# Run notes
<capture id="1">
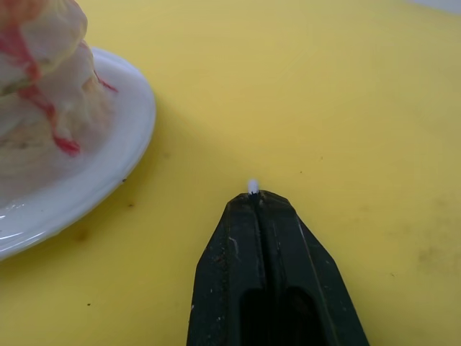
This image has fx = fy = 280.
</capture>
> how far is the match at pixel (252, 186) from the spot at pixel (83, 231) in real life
The distance of the spot at pixel (83, 231) from the match at pixel (252, 186) is about 2.4 inches.
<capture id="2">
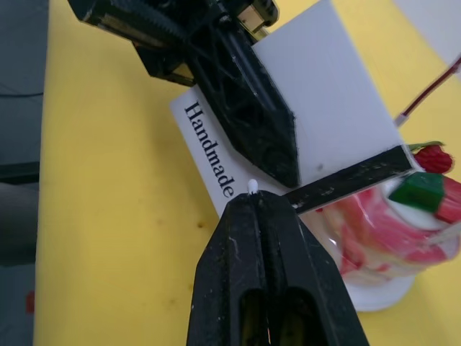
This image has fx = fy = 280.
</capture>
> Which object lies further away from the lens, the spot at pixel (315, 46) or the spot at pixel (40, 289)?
Of the spot at pixel (315, 46) and the spot at pixel (40, 289), the one sitting further away is the spot at pixel (40, 289).
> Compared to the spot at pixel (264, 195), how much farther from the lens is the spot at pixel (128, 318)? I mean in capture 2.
The depth of the spot at pixel (128, 318) minus the depth of the spot at pixel (264, 195) comes out to 2.4 inches.
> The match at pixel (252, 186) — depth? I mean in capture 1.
The distance between the lens and the match at pixel (252, 186) is 4.2 inches.
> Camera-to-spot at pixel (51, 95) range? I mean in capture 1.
Along the camera's viewing axis, the spot at pixel (51, 95) is 3.6 inches out.
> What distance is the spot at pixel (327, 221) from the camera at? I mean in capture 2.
The camera is separated from the spot at pixel (327, 221) by 6.9 inches.
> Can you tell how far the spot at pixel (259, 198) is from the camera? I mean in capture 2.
Along the camera's viewing axis, the spot at pixel (259, 198) is 3.7 inches out.
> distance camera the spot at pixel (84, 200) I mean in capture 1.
Judging by eye, the spot at pixel (84, 200) is 3.6 inches from the camera.
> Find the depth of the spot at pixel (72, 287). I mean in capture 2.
From where the picture was taken, the spot at pixel (72, 287) is about 6.2 inches away.
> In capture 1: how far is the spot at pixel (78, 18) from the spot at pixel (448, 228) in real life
The direct distance between the spot at pixel (448, 228) and the spot at pixel (78, 18) works out to 5.8 inches.
